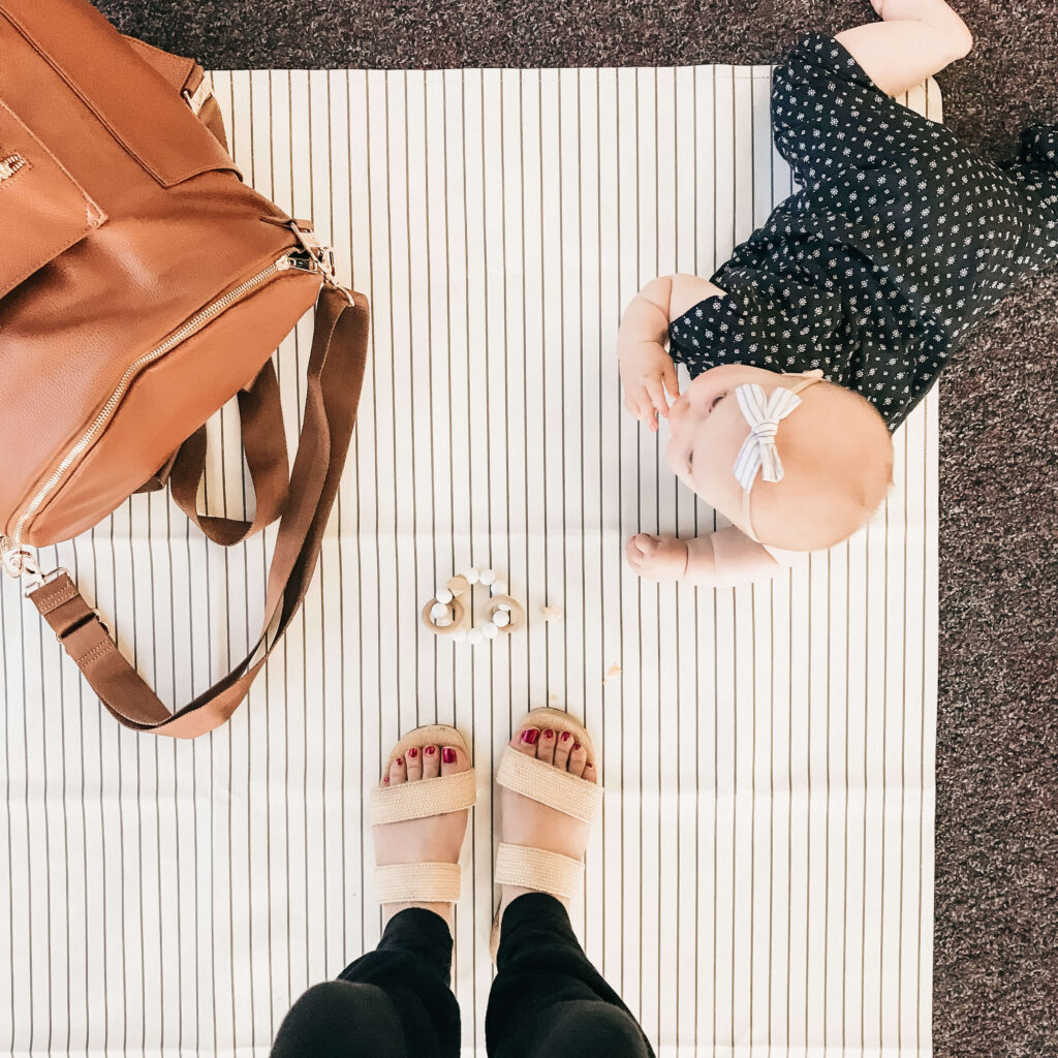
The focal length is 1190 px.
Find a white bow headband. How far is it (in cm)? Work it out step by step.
Location: (761, 433)
Edge pixels: (748, 491), (774, 390)
Span in pixels = sqrt((774 - 748)^2 + (491 - 390)^2) = 104 px
Real span: about 7.6 cm
Distance from the camera = focal length * real span / span in pixels = 1190 * 7.6 / 104 = 87.0 cm
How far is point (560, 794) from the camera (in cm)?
108.7
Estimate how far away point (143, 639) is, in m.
1.129
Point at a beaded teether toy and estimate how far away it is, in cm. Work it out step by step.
Location: (460, 614)
Edge pixels: (423, 612), (522, 607)
Span in pixels = sqrt((522 - 423)^2 + (612 - 607)^2) = 99 px
Real span: about 9.3 cm
Distance from the camera = focal length * real span / span in pixels = 1190 * 9.3 / 99 = 111.8 cm
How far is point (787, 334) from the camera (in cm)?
102.7
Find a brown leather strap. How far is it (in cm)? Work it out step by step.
Location: (287, 557)
Edge pixels: (119, 718), (366, 303)
Span in pixels = sqrt((366 - 119)^2 + (718 - 303)^2) = 483 px
Real span: about 43.9 cm
Distance from the camera = focal length * real span / span in pixels = 1190 * 43.9 / 483 = 108.2 cm
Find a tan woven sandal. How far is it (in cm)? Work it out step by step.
Location: (552, 796)
Edge pixels: (494, 961), (560, 711)
Span in pixels = sqrt((560 - 494)^2 + (961 - 711)^2) = 259 px
Real span: about 23.6 cm
Distance from the camera = focal length * real span / span in pixels = 1190 * 23.6 / 259 = 108.4 cm
